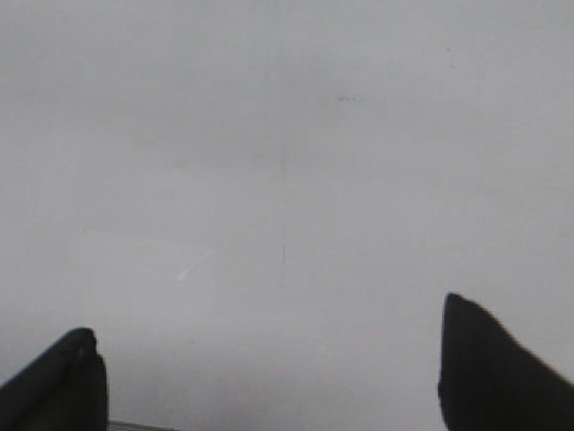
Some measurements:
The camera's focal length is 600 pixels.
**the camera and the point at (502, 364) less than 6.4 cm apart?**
no

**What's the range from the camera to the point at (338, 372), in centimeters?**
Close to 38.6 cm.

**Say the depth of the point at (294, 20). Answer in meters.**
Close to 0.289 m.

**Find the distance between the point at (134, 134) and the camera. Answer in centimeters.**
I'd estimate 31.8 cm.

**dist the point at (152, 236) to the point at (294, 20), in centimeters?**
approx 14.5 cm

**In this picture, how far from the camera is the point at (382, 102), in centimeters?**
I'd say 30.5 cm.

